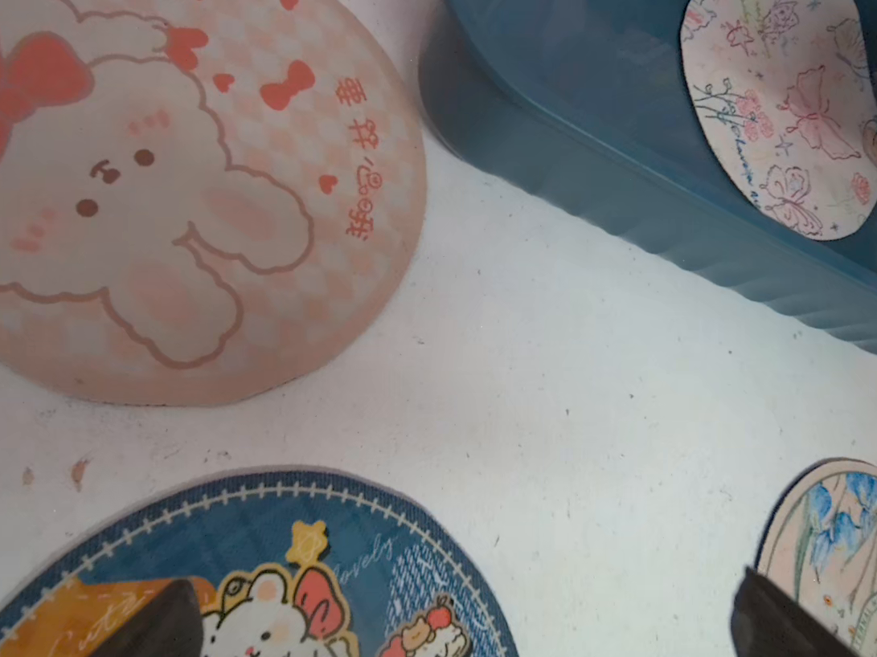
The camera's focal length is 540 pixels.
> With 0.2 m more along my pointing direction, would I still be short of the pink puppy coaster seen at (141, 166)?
no
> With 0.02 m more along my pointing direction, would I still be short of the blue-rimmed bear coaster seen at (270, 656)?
yes
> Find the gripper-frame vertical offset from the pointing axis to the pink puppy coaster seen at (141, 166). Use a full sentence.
For the arm to point straight at the pink puppy coaster seen at (141, 166), its up/down shift in gripper coordinates is 0.044 m up.
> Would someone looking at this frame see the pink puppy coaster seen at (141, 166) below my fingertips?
No.
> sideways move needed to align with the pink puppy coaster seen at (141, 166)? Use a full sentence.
I need to move sideways to line up with the pink puppy coaster seen at (141, 166), and the move is 0.110 m to the left.
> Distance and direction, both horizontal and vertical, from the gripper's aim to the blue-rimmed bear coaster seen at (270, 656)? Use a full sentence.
The horizontal and vertical correction to target the blue-rimmed bear coaster seen at (270, 656) is 0.059 m to the left and 0.078 m down.
